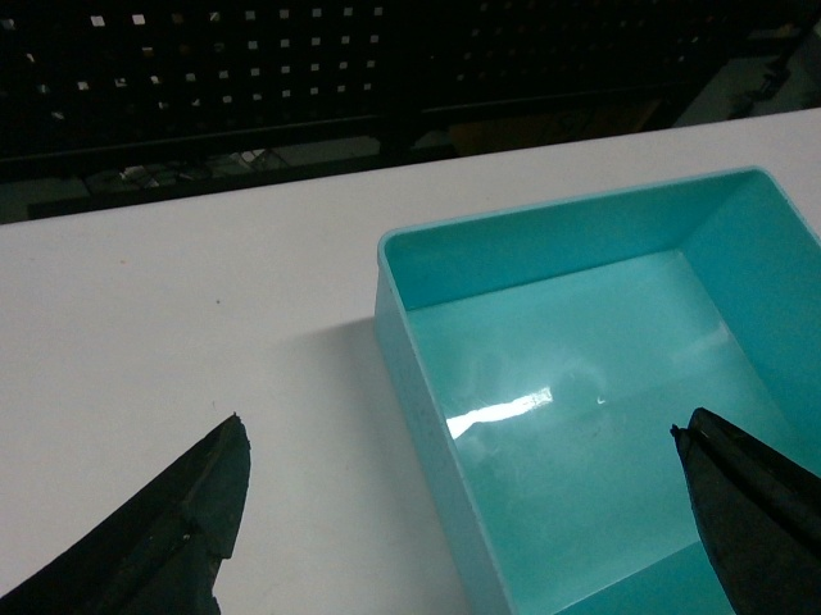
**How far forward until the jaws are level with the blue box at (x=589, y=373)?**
24.3 centimetres

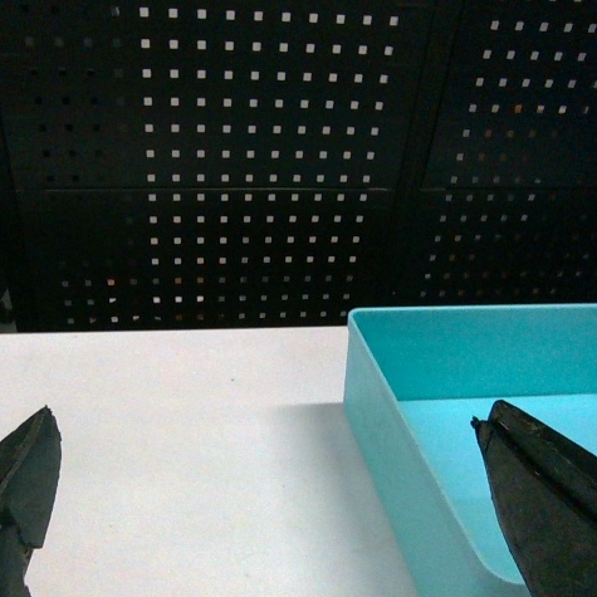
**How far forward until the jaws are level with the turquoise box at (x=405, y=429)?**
16.5 centimetres

